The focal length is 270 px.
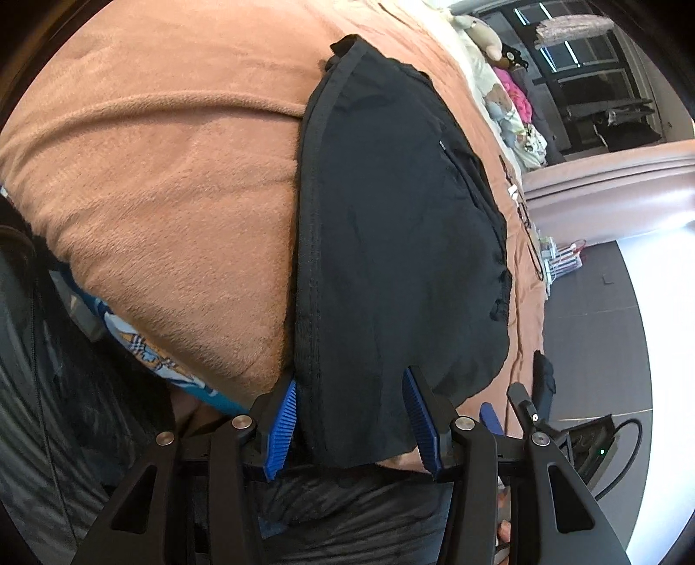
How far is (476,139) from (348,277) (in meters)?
0.57

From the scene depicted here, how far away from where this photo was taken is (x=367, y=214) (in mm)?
145

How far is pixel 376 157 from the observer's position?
0.16 m

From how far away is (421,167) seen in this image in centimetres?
19.9

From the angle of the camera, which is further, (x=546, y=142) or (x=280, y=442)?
(x=546, y=142)

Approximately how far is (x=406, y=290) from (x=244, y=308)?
92 millimetres

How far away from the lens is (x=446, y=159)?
0.806 ft

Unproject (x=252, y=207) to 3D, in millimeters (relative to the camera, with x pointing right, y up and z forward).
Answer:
(-42, 41, 106)

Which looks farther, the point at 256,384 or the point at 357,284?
the point at 357,284

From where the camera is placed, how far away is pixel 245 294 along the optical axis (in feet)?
0.33

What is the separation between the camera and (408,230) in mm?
166

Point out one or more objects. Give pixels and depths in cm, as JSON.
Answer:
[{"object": "orange-brown blanket", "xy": [165, 165], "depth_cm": 7.9}]

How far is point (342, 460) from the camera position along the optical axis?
109 millimetres

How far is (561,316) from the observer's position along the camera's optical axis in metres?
1.34

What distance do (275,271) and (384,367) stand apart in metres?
0.07

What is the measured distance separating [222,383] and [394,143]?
0.20 meters

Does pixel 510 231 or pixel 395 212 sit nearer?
pixel 395 212

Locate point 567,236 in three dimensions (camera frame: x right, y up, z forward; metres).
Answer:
(1.490, 0.440, 1.347)
